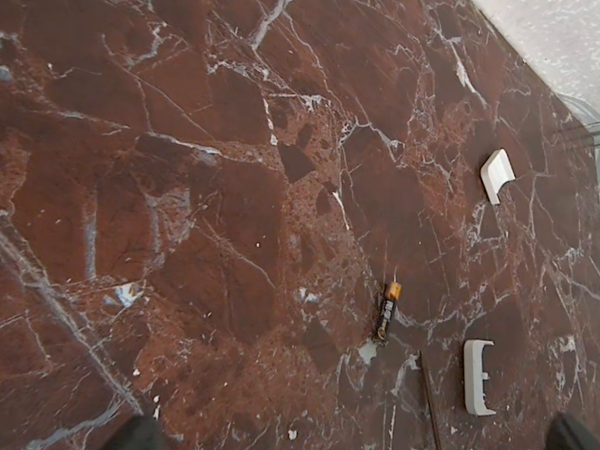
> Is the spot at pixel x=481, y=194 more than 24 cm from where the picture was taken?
yes
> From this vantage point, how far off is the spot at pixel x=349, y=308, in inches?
It's 13.6 in away.
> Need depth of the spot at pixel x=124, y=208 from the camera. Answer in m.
Roughly 0.249 m from the viewpoint.
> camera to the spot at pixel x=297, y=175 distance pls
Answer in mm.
Maybe 325 mm.
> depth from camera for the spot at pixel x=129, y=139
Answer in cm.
Somewhere near 25.3 cm.
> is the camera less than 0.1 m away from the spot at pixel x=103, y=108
no
